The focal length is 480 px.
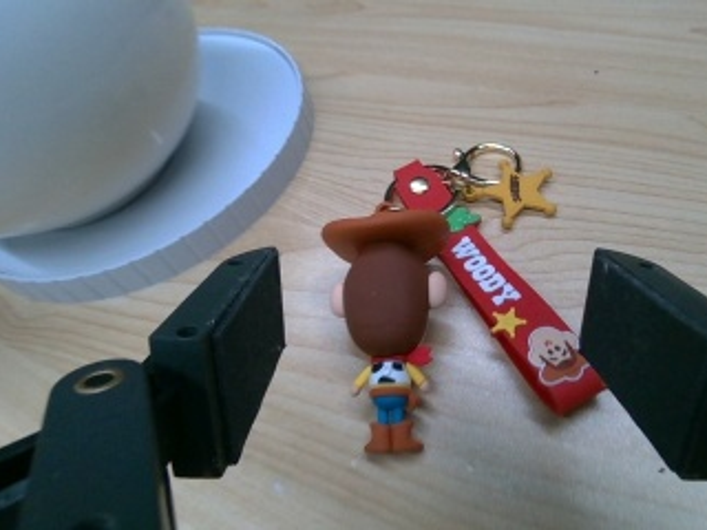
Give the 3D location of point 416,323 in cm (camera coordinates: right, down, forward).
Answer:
(1.8, 1.7, 13.7)

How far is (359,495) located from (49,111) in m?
0.137

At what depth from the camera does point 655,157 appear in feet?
0.563

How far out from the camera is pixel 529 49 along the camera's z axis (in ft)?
0.735

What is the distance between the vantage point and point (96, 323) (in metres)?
0.189

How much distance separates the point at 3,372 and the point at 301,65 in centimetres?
19.1

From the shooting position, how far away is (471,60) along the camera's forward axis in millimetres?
229

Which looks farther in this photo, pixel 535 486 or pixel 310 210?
pixel 310 210

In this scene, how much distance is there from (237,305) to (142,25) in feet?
0.383

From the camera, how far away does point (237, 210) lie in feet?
0.627

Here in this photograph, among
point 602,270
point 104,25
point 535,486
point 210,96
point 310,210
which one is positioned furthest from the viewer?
point 210,96

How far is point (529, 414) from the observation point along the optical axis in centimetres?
13.2

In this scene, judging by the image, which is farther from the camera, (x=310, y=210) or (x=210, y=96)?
(x=210, y=96)

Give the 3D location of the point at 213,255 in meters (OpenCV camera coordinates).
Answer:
(-0.054, -0.004, 0.194)

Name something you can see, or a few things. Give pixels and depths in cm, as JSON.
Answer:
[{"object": "gold star charm", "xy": [520, 191], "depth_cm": 17.3}, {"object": "metal clasp", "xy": [480, 155], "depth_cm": 19.2}, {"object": "cowboy keychain", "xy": [389, 332], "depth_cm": 13.5}, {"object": "red strap", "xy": [502, 303], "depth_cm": 14.2}]

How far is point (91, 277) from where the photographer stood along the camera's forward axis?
0.184m

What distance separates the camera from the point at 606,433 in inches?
4.90

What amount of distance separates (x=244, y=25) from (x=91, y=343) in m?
0.210
